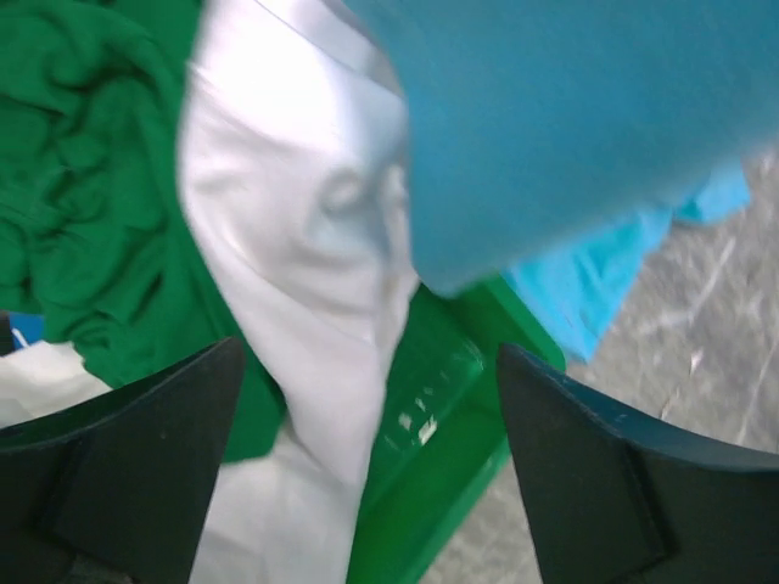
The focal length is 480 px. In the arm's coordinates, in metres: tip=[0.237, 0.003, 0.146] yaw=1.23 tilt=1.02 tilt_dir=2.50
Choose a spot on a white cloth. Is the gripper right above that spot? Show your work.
White cloth: pixel (304, 243)
Where the gripper would land: (348, 349)
Error right in the picture ≈ -0.022 m
Error up in the picture ≈ 0.032 m
Picture right, in the arm's axes = (cos(yaw), sin(yaw)) = (cos(1.23), sin(1.23)) = (0.334, 0.942)
Picture up, in the arm's axes = (-sin(yaw), cos(yaw)) = (-0.942, 0.334)
Move = error right × picture right + error up × picture up = -0.022 × (0.334, 0.942) + 0.032 × (-0.942, 0.334) = (-0.037, -0.010) m
Target = tip + move = (0.237, 0.003) + (-0.037, -0.010) = (0.200, -0.007) m
Length of the move = √((-0.037)² + (-0.010)²) = 0.038 m
Lined up (within 0.02 m)? 0.038 ≥ 0.02, so no
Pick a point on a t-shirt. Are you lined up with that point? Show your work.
T-shirt: pixel (87, 220)
Where the gripper would land: (348, 349)
Error right in the picture ≈ -0.089 m
Error up in the picture ≈ 0.049 m
Picture right, in the arm's axes = (cos(yaw), sin(yaw)) = (cos(1.23), sin(1.23)) = (0.334, 0.942)
Picture up, in the arm's axes = (-sin(yaw), cos(yaw)) = (-0.942, 0.334)
Move = error right × picture right + error up × picture up = -0.089 × (0.334, 0.942) + 0.049 × (-0.942, 0.334) = (-0.076, -0.067) m
Target = tip + move = (0.237, 0.003) + (-0.076, -0.067) = (0.161, -0.064) m
Length of the move = √((-0.076)² + (-0.067)²) = 0.101 m
Lined up (within 0.02 m)? 0.101 ≥ 0.02, so no
